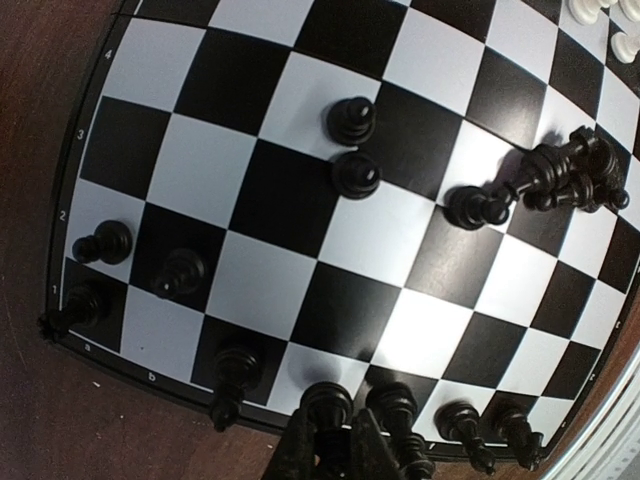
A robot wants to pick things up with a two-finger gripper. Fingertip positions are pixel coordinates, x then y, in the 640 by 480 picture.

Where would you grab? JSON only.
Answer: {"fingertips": [[151, 292], [226, 243]]}

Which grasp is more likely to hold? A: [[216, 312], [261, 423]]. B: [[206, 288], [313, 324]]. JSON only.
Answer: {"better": "A", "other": "misses"}

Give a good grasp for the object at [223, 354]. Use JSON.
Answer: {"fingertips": [[189, 350], [287, 385]]}

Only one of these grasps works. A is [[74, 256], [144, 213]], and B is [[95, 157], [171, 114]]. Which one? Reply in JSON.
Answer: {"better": "A", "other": "misses"}

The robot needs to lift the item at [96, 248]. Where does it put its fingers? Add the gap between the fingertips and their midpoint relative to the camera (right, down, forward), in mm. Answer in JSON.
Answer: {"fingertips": [[96, 191], [131, 290]], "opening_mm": 37, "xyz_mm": [-74, -3, 100]}

